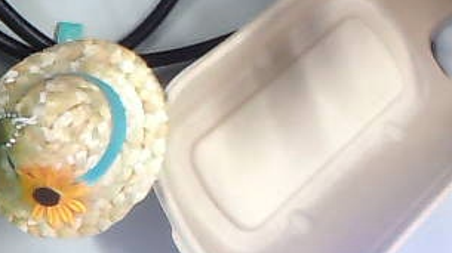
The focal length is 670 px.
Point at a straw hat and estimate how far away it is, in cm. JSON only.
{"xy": [77, 117], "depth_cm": 23.2}
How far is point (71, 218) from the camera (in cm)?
24.0
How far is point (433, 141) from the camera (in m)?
0.346
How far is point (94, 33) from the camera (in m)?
0.313
